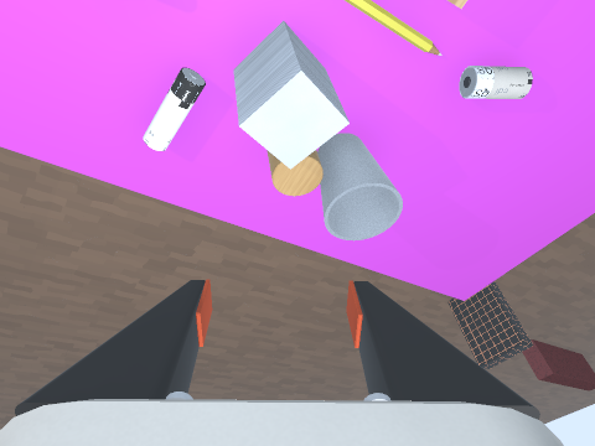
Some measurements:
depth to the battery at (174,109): 31.1 centimeters.
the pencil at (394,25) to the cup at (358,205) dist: 15.1 centimeters.
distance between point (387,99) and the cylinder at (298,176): 11.2 centimeters.
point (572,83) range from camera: 37.8 centimeters.
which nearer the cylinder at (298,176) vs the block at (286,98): The block.
